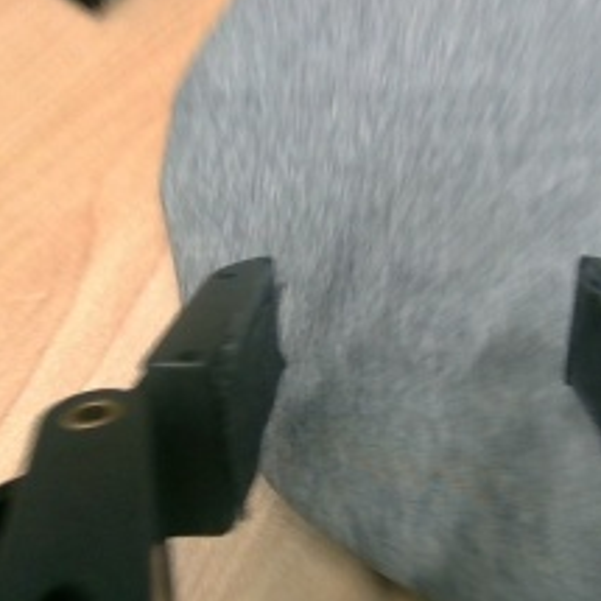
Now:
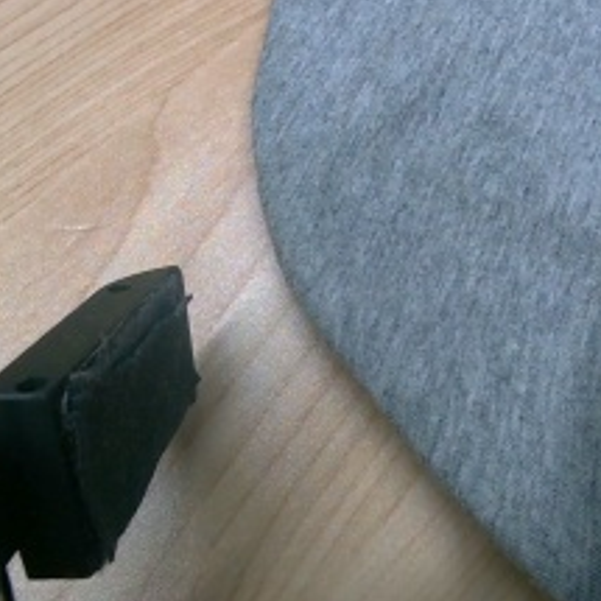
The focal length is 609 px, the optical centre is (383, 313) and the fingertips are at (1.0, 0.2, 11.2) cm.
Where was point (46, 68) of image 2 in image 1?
[1, 166]
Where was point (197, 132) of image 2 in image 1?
[128, 205]
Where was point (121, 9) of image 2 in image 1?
[61, 109]
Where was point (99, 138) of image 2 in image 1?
[48, 219]
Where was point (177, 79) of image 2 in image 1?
[111, 162]
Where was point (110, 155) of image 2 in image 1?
[58, 232]
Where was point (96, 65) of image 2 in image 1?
[43, 160]
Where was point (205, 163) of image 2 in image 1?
[136, 230]
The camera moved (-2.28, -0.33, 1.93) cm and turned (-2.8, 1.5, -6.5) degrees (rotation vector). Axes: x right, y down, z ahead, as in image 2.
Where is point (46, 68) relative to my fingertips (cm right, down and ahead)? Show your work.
In image 1: (1, 166)
Lens distortion: small
With the camera's turn undone = (1, 166) rotated by (2.8, -1.5, 6.5) degrees = (-6, 87)
Parallax in x = -6 - 46 = -52 px
Pixels from centre = -6 - 383 = -389 px
Depth = (focal length · move right - pixels from centre · move ahead) / parallax = (609 · (-2.28) - (-389) · 1.93) / (-52) = (-1388.52 - (-750.77)) / (-52) = -637.75 / (-52) = 12.3 cm
Right of the camera = (x - centre x) · depth / focal length = (46 - 383) · 12.3 / 609 = -6.8 cm
Down from the camera = (y - centre y) · depth / focal length = (68 - 313) · 12.3 / 609 = -4.9 cm
Offset = (right, down, depth) - fingertips = (-6.8, -4.9, 12.3) - (1.0, 0.2, 11.2) = (-7.8, -5.1, 1.1) cm
Between the fingers? no
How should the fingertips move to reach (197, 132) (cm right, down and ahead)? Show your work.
In image 1: (128, 205)
Lens distortion: small
With the camera's turn undone = (128, 205) rotated by (2.8, -1.5, 6.5) degrees = (122, 143)
Parallax in x = 122 - 197 = -75 px
Pixels from centre = 122 - 383 = -261 px
Depth = (focal length · move right - pixels from centre · move ahead) / parallax = (609 · (-2.28) - (-261) · 1.93) / (-75) = (-1388.52 - (-503.73)) / (-75) = -884.79 / (-75) = 11.8 cm
Right of the camera = (x - centre x) · depth / focal length = (197 - 383) · 11.8 / 609 = -3.6 cm
Down from the camera = (y - centre y) · depth / focal length = (132 - 313) · 11.8 / 609 = -3.5 cm
Offset = (right, down, depth) - fingertips = (-3.6, -3.5, 11.8) - (1.0, 0.2, 11.2) = (-4.6, -3.7, 0.6) cm
Between the fingers? no
